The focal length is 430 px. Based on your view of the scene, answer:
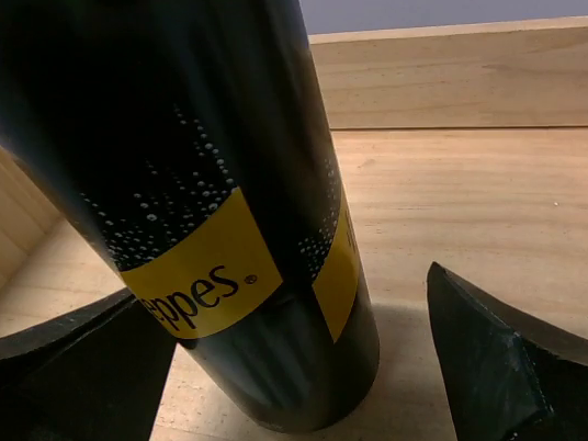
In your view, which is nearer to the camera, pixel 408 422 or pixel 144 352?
pixel 144 352

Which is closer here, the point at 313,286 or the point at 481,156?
the point at 313,286

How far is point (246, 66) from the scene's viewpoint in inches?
2.71

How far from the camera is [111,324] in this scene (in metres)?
0.100

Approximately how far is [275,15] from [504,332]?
0.240 ft

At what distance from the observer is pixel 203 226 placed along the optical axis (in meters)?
0.078

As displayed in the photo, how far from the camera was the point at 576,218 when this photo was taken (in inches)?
6.93

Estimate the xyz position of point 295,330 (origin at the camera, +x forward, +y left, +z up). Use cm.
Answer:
(10.5, -0.1, -2.7)

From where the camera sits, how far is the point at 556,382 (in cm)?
6.3

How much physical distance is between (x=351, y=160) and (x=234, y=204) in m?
0.163

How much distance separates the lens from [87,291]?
0.210 meters

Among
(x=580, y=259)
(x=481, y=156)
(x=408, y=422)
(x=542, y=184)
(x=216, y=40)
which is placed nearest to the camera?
(x=216, y=40)

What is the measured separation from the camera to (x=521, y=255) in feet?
0.558

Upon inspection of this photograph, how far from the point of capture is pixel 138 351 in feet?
0.374

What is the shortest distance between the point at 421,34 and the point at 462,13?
0.127m

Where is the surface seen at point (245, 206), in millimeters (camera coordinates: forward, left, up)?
(80, 9, 2)

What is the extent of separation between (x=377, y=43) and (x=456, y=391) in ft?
0.568

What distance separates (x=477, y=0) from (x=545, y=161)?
0.162 metres

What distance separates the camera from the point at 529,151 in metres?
0.208

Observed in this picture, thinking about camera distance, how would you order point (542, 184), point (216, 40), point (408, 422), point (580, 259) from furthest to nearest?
point (542, 184), point (580, 259), point (408, 422), point (216, 40)

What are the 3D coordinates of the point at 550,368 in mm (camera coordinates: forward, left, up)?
(65, -40, -23)

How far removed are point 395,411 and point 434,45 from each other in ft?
0.557

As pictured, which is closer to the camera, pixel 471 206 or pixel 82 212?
pixel 82 212
